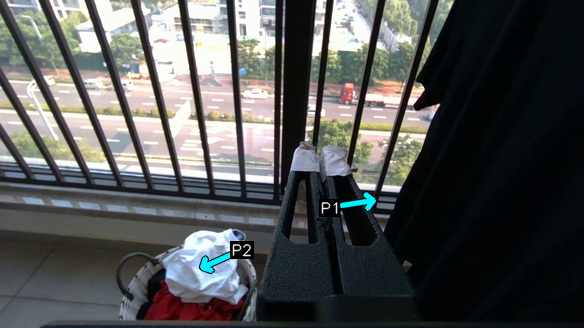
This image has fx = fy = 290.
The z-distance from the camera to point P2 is 81.6 cm.
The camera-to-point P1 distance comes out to 112.9 cm.
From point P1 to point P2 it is 65.2 cm.
